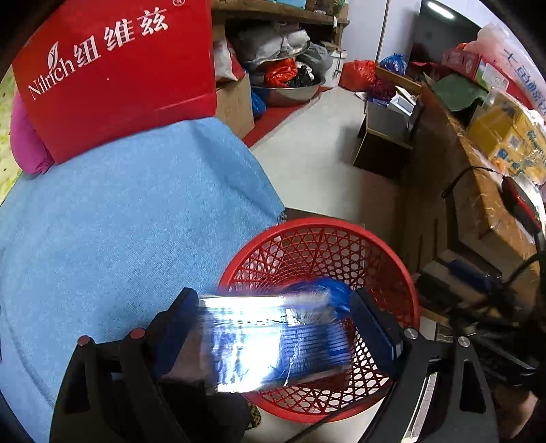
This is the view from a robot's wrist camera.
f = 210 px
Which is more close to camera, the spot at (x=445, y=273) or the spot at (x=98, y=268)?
the spot at (x=98, y=268)

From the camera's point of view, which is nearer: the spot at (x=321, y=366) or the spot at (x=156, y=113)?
the spot at (x=321, y=366)

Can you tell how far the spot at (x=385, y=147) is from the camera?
69.0 centimetres

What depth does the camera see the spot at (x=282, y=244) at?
27.5 centimetres

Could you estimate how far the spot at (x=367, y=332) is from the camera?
8.2 centimetres

